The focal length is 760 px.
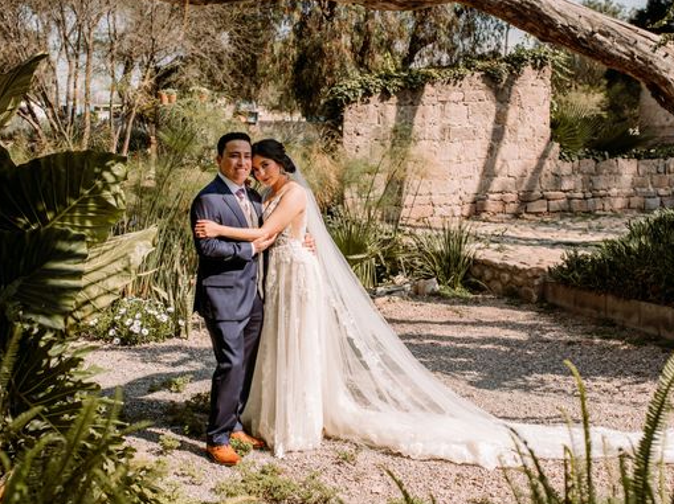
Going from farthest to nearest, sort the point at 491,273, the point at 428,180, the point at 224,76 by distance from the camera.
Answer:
the point at 224,76 > the point at 428,180 > the point at 491,273

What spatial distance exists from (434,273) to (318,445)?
610 centimetres

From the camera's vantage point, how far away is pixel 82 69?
1660cm

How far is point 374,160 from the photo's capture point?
40.7ft

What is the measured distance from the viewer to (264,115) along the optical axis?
4224 centimetres

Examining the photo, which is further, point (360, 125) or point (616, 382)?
point (360, 125)

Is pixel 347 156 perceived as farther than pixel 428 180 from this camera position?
No

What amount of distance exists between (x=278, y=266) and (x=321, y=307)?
0.38 metres

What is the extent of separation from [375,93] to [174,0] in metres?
11.7

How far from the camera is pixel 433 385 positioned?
16.9 ft

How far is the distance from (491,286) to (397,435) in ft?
19.9

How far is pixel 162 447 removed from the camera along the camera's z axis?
4.72 m

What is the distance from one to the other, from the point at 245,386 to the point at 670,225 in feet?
18.9

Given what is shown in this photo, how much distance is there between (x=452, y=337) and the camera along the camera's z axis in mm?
8129

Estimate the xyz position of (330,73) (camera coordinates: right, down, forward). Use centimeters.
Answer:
(-18, -487, 2079)

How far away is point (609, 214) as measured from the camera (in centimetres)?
1687

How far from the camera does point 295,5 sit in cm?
2051

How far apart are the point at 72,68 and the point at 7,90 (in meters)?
13.9

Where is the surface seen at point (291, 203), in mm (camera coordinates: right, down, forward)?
(-286, -312, 4857)

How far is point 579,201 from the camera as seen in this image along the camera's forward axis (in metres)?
17.2

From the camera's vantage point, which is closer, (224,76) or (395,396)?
(395,396)

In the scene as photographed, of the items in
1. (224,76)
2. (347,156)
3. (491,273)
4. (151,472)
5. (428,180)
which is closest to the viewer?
(151,472)

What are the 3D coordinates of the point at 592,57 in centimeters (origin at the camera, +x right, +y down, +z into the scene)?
(228, -174, 683)
